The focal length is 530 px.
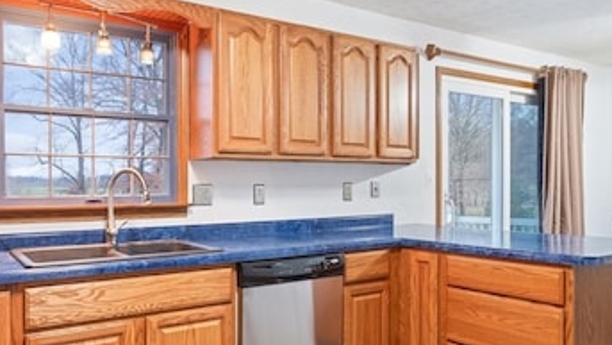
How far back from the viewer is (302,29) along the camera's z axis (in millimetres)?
3059

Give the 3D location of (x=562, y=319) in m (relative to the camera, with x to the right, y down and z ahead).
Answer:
(1.08, 0.63, 2.32)

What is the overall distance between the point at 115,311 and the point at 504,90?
12.6 ft

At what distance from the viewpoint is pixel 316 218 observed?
3.38 metres

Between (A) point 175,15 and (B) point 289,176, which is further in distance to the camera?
(B) point 289,176

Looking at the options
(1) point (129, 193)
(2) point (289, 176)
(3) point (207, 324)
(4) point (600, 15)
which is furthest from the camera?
(4) point (600, 15)

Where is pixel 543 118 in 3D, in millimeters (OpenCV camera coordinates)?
(2046, -449, 4894)

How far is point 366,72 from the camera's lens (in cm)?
334

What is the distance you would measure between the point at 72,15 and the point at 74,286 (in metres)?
1.44

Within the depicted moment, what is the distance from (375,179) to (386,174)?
0.11 meters

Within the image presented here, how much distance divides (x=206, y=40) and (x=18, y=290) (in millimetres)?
1578

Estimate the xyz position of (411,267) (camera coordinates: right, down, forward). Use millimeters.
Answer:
(570, 529, 2947)

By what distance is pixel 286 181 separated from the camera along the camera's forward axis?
3.29 m

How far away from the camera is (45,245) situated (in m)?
2.35

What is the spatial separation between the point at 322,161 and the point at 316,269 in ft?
2.87

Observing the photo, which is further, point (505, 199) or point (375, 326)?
point (505, 199)

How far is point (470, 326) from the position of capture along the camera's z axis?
267 cm

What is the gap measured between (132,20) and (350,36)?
128cm

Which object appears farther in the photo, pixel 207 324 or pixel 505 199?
pixel 505 199

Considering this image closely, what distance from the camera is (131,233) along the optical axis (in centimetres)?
262

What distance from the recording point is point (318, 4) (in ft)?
11.5

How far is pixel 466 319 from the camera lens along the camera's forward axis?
2680 mm

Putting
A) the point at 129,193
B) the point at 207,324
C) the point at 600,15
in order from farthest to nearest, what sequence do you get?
the point at 600,15 → the point at 129,193 → the point at 207,324
